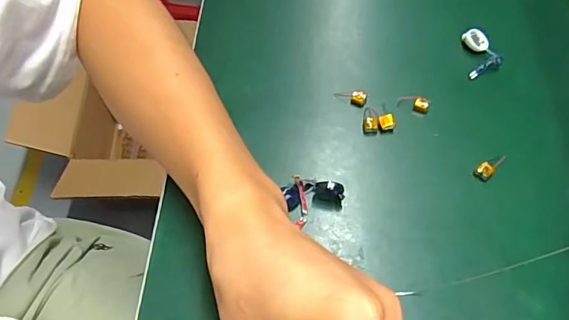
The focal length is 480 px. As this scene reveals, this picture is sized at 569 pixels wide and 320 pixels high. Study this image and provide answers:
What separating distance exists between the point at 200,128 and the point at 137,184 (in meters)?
0.667

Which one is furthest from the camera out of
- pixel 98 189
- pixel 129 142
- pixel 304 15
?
pixel 129 142

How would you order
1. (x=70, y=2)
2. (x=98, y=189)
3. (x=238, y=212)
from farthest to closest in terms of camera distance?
(x=98, y=189), (x=70, y=2), (x=238, y=212)

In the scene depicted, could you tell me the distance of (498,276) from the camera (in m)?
0.280

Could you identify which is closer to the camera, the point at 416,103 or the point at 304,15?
the point at 416,103

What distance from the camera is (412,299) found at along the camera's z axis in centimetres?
27.7

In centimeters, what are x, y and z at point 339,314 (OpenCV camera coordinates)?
(2.1, 6.1, 18.8)

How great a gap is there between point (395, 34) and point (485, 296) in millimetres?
210

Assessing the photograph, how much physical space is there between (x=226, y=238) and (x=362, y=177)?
12.2 centimetres

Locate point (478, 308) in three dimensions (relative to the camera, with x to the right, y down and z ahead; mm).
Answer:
(108, 83, 272)

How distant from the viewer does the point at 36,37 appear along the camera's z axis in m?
0.305

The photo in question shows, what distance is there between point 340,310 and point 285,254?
3.8cm

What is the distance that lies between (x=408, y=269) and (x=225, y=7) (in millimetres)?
261

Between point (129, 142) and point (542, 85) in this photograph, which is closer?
point (542, 85)

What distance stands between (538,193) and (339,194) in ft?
0.423

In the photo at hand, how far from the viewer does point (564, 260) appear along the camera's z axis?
0.943ft

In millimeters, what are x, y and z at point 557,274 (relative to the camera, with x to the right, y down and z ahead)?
(156, 66, 284)

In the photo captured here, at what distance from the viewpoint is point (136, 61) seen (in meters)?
0.302

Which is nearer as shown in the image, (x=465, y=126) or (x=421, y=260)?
(x=421, y=260)

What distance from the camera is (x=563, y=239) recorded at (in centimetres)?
29.8

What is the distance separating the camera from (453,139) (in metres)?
0.338

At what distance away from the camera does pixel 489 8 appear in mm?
402

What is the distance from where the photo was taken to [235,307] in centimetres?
21.5
